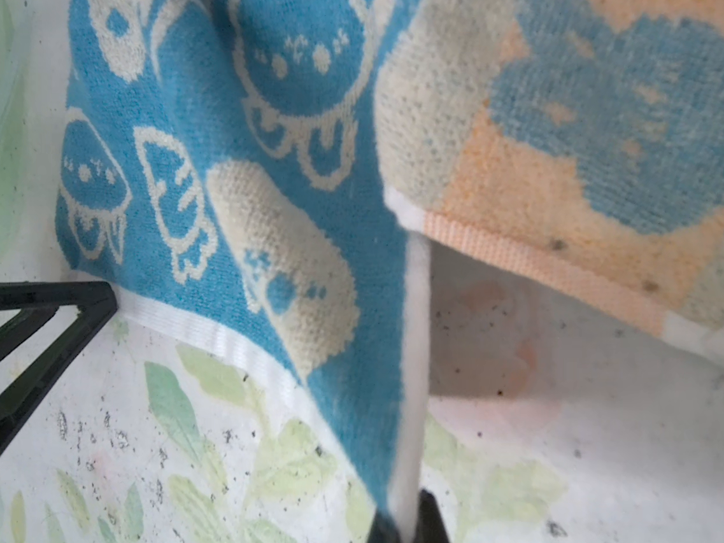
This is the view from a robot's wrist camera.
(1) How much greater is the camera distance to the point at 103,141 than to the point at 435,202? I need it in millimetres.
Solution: 112
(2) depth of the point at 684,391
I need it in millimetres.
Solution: 93
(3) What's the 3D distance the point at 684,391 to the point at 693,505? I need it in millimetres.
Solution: 26
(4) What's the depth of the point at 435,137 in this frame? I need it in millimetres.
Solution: 97
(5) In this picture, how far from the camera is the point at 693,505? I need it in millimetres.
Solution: 94
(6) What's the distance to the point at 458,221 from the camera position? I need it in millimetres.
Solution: 100
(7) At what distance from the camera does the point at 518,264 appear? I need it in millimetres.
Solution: 98
